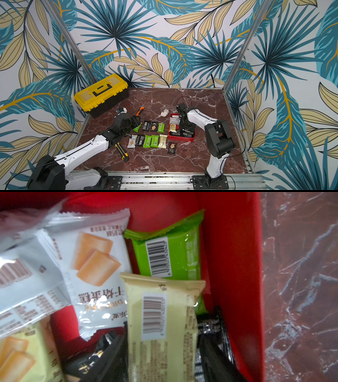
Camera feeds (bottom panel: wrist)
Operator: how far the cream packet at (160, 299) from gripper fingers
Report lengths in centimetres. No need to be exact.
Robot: 4 centimetres in a straight line.
